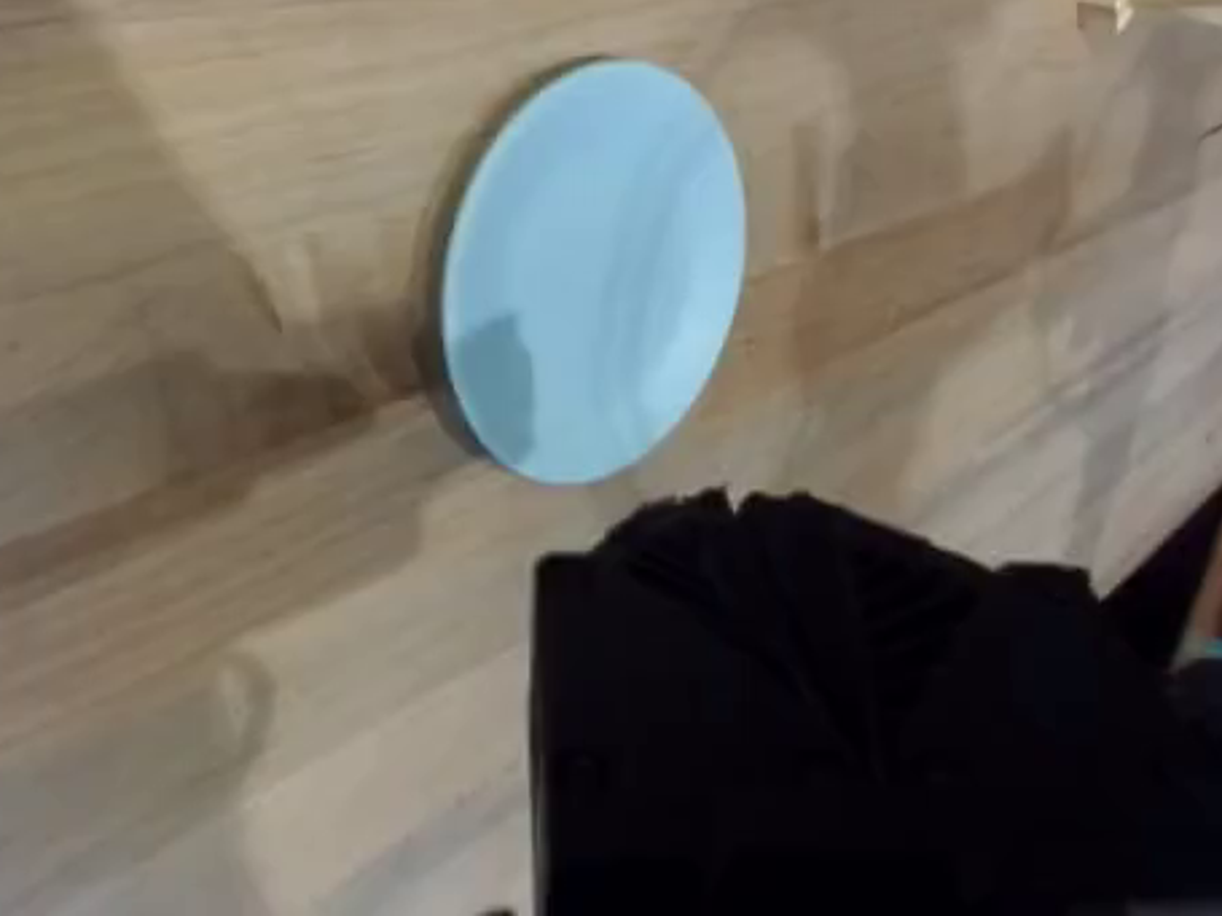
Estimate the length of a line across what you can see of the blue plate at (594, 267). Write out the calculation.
Actual size ≈ 11.5 cm
Opposite edges: (565, 485), (604, 57)
Size in the image = sqrt((604 - 565)^2 + (485 - 57)^2) = 430 px
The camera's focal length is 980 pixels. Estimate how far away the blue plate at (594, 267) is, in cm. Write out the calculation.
Depth = focal length * actual size / size in the image = 980 * 11.5 / 430 = 26.2 cm
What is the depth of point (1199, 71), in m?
0.530
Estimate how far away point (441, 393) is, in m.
0.252
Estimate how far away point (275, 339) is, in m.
0.215
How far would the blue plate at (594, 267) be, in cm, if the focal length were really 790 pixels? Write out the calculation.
Depth = focal length * actual size / size in the image = 790 * 11.5 / 430 = 21.1 cm
